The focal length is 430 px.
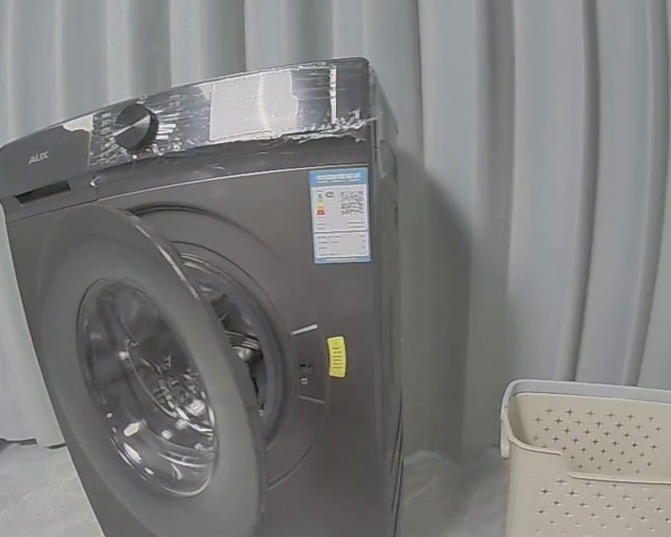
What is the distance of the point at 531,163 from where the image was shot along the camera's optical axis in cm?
96.7

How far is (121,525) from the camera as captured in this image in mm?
705

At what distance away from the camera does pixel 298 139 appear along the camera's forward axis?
51.8 cm

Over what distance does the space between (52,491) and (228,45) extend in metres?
1.30

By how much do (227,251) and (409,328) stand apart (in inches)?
22.74

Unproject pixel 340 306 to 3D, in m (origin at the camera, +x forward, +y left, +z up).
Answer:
(0.546, -0.006, -0.046)

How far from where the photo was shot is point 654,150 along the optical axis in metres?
0.86

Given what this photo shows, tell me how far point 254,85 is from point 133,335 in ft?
1.33

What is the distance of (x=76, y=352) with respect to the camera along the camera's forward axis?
608 mm

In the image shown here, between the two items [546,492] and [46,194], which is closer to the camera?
[546,492]

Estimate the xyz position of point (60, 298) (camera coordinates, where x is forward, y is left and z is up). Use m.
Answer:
(0.579, 0.394, -0.024)

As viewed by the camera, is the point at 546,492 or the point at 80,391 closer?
the point at 546,492

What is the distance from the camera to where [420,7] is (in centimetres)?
97.0

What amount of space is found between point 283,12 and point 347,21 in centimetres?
14.6

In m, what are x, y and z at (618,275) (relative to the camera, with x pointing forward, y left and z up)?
(0.934, -0.680, 0.016)

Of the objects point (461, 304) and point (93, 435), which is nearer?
point (93, 435)

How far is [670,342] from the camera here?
910mm

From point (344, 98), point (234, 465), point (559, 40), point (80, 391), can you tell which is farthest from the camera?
point (559, 40)

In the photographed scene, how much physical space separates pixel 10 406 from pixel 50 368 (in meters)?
0.98

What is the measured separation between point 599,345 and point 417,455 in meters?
0.57

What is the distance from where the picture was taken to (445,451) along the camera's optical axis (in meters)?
1.05

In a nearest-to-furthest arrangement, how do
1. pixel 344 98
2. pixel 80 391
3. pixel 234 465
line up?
pixel 234 465
pixel 344 98
pixel 80 391

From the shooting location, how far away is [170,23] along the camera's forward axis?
1.09 metres
